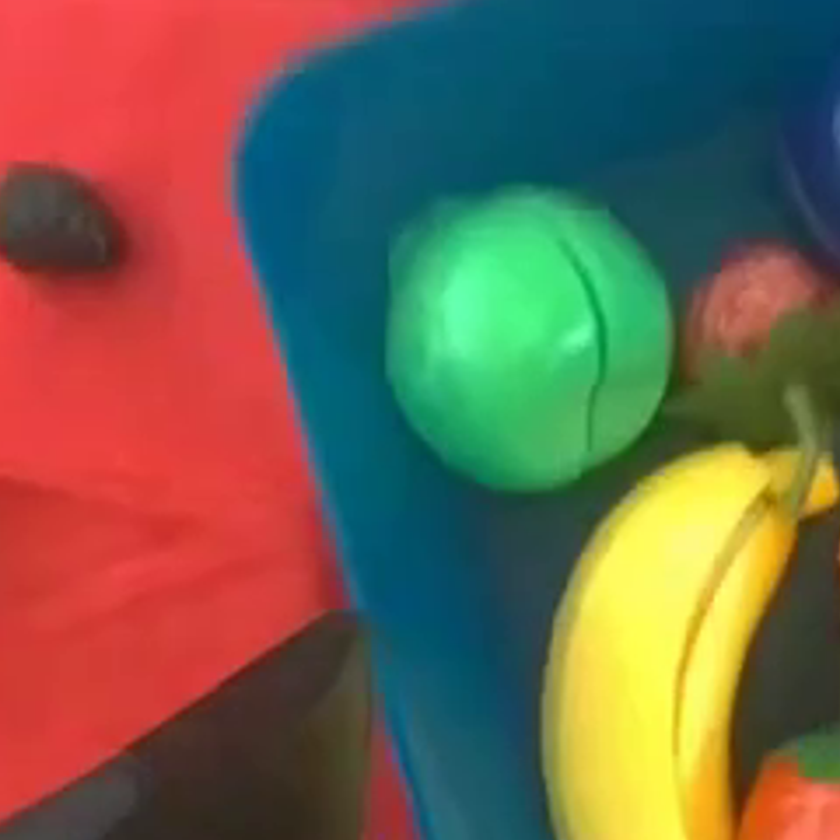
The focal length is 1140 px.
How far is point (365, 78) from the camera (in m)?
0.17
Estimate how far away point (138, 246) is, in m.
0.25
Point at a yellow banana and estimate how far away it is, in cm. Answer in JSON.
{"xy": [687, 551], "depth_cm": 18.7}
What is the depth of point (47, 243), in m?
0.23
